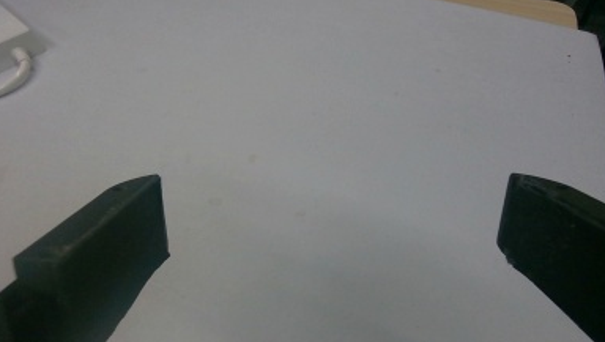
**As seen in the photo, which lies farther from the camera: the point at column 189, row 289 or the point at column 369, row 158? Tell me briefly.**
I think the point at column 369, row 158.

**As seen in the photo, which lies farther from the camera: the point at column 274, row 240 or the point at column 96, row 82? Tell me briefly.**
I think the point at column 96, row 82.

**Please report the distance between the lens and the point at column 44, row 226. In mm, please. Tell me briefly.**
221 millimetres.

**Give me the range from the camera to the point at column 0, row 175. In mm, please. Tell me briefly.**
About 245 millimetres from the camera.

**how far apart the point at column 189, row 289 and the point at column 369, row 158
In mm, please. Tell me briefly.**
approx 146 millimetres

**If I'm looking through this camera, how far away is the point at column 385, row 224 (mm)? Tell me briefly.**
217 millimetres from the camera.

